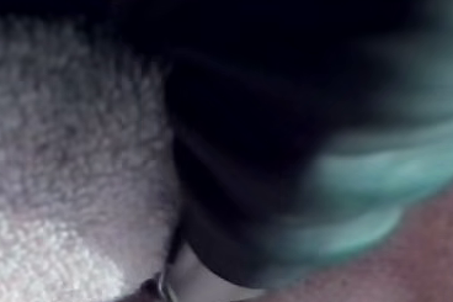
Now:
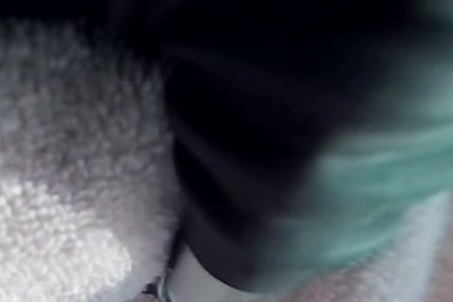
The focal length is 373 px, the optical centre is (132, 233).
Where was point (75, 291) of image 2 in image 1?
moved
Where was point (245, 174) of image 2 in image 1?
on the gripper
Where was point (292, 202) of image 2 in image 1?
on the gripper
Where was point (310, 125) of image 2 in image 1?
on the gripper
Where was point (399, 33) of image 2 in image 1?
on the gripper
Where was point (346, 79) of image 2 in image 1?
on the gripper
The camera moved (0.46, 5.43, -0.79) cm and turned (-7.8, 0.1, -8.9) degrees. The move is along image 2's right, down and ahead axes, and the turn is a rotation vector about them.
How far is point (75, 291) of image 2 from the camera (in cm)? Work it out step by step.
In image 1: it moved, so can't triangulate
Estimated depth ~ 7.4 cm
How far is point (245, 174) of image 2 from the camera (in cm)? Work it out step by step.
In image 1: it moves with the camera, so can't triangulate
Estimated depth ~ 6.2 cm
